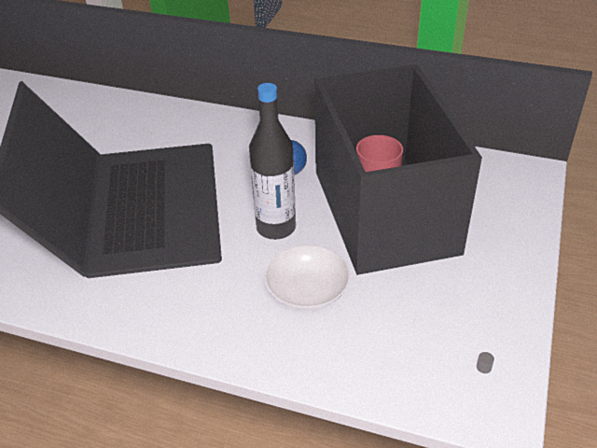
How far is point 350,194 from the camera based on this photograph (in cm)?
117.8

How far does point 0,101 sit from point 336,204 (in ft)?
2.98

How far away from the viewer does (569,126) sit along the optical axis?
1.50 meters

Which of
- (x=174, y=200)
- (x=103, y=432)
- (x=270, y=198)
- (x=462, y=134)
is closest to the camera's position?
(x=462, y=134)

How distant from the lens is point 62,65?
6.037 feet

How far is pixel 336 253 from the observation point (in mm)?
1229

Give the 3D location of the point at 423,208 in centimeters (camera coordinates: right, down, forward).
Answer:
(20.7, -2.5, 116.4)

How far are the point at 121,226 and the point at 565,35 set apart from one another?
8.190ft

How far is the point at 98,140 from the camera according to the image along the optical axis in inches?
61.25

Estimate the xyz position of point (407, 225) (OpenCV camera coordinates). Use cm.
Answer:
(18.2, 0.2, 118.1)

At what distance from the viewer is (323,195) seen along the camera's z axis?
4.586 ft

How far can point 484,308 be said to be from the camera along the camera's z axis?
1.17 metres

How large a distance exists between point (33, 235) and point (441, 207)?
677 millimetres

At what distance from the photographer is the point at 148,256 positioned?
4.158ft

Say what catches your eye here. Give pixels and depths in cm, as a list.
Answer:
- laptop (106,197): 139.2 cm

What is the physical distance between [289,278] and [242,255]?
10.8 centimetres

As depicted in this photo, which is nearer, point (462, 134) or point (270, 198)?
point (462, 134)

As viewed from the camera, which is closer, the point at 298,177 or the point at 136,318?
the point at 136,318
